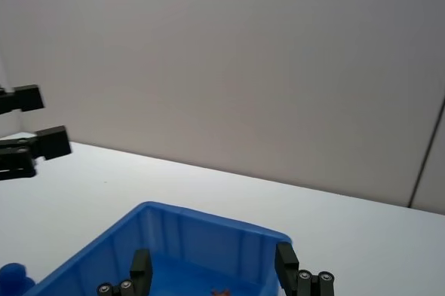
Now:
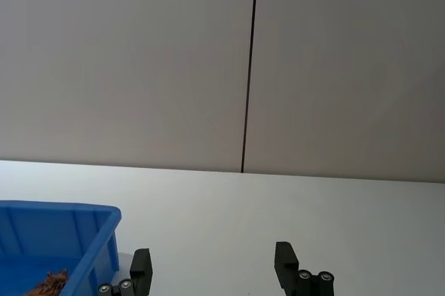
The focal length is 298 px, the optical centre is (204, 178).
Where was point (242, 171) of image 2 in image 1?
[409, 206]
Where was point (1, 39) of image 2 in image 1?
[178, 50]
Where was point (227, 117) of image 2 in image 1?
[404, 142]
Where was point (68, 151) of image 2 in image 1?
[216, 157]
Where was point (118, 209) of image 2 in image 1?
[288, 237]
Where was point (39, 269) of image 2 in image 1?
[197, 279]
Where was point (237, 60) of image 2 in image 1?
[436, 76]
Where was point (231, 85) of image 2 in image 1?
[420, 105]
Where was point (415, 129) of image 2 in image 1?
out of view
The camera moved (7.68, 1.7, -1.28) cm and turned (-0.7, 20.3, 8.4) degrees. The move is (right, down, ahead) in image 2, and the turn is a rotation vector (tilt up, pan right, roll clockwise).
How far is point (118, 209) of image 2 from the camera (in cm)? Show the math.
Match in image 1: (288, 237)
Lens distortion: small
With the camera's turn undone = (288, 237) rotated by (0.7, -20.3, -8.4) degrees = (188, 226)
Parallax in x = 188 - 118 = 70 px
Pixels from centre = 188 - 204 = -16 px
Depth = (focal length × move right - pixels from centre × move ahead) / parallax = (298 × 7.68 - (-16) × (-1.28)) / 70 = (2288.64 - 20.48) / 70 = 2268.16 / 70 = 32.4 cm
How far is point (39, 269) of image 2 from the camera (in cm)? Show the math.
Match in image 1: (197, 279)
Lens distortion: small
With the camera's turn undone = (197, 279) rotated by (0.7, -20.3, -8.4) degrees = (103, 289)
Parallax in x = 103 - 39 = 64 px
Pixels from centre = 103 - 204 = -101 px
Depth = (focal length × move right - pixels from centre × move ahead) / parallax = (298 × 7.68 - (-101) × (-1.28)) / 64 = (2288.64 - 129.28) / 64 = 2159.36 / 64 = 33.7 cm
